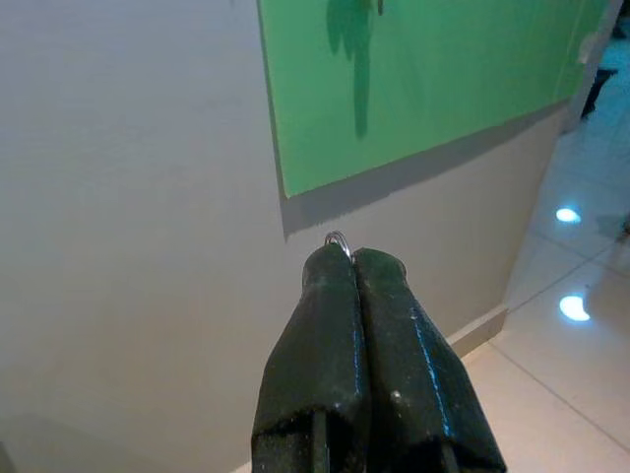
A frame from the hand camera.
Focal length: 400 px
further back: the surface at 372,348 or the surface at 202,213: surface at 202,213
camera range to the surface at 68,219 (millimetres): 342
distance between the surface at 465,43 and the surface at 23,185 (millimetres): 483
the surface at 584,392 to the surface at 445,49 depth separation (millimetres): 417
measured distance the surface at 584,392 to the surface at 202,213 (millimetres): 930
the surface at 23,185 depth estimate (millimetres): 311
